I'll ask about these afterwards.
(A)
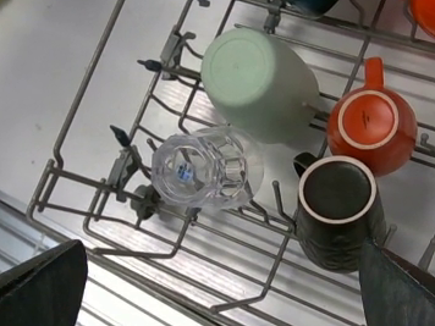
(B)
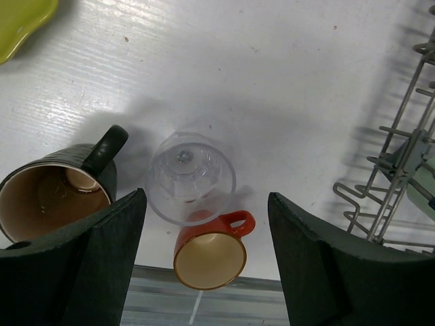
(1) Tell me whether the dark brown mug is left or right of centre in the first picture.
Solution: right
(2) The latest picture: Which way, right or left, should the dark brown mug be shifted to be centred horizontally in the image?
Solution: right
